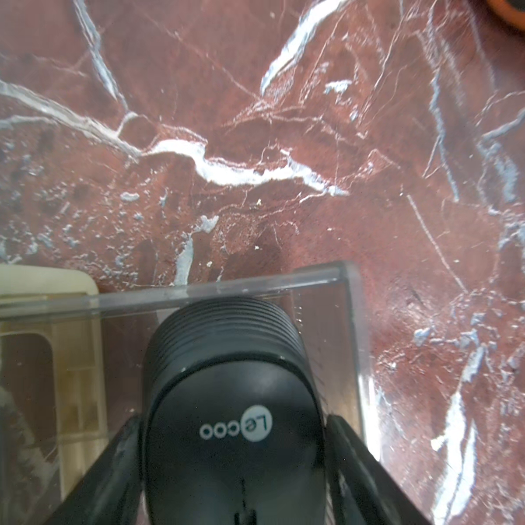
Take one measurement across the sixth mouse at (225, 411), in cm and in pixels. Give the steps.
Real size: about 5.2 cm
Edge pixels: (142, 411), (321, 411)
Size in the image = 321 - 142 = 179 px
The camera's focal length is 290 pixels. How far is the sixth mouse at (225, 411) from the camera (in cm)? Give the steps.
Distance = focal length * real size / size in the image = 290 * 5.2 / 179 = 8.4 cm
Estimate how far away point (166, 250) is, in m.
0.165
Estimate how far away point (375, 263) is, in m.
0.166
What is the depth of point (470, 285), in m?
0.165
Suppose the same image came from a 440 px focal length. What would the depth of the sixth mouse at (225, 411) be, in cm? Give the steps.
Distance = focal length * real size / size in the image = 440 * 5.2 / 179 = 12.8 cm
